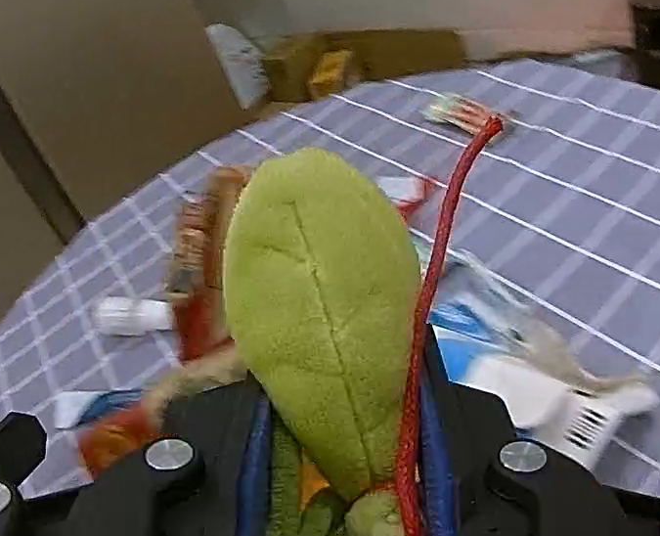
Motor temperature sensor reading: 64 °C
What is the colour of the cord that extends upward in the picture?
The cord is red.
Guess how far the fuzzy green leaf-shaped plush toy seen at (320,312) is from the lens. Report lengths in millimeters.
99mm
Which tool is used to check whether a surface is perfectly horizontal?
A spirit level
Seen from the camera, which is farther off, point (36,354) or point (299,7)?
Point (299,7)
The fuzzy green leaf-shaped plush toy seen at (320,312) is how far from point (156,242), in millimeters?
360mm
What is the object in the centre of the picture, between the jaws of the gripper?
A leaf-shaped plush toy
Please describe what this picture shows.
A gripper holds a leaf-shaped plush toy above a surface with a grid pattern, on which various packages and other items are scattered.
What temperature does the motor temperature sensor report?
The motor temperature sensor reports 64 °C.
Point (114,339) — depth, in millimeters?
369mm
